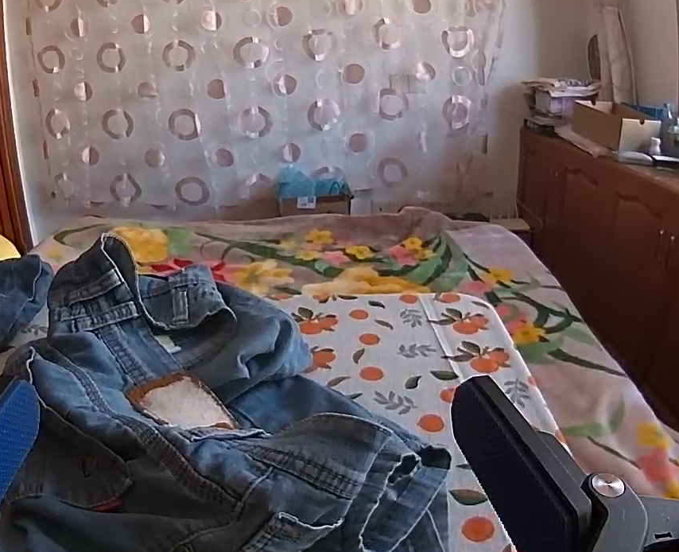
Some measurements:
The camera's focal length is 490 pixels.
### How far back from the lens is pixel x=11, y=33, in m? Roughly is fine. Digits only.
1.72

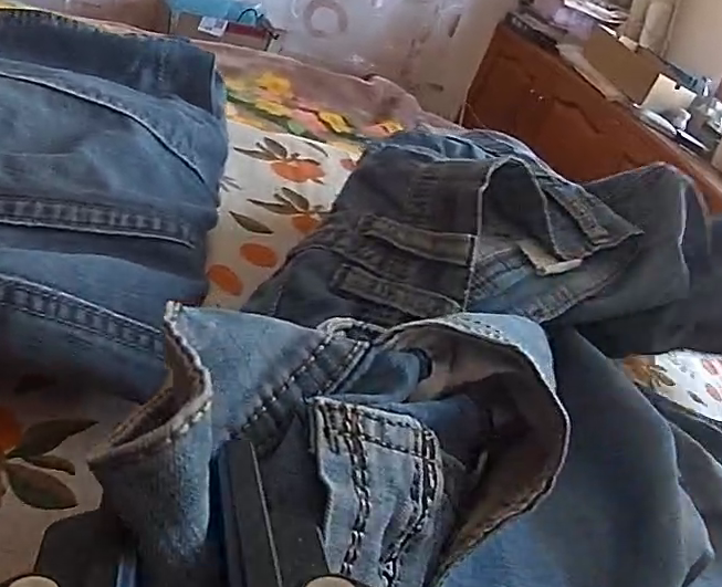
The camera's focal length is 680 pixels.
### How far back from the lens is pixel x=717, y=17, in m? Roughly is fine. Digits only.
1.92

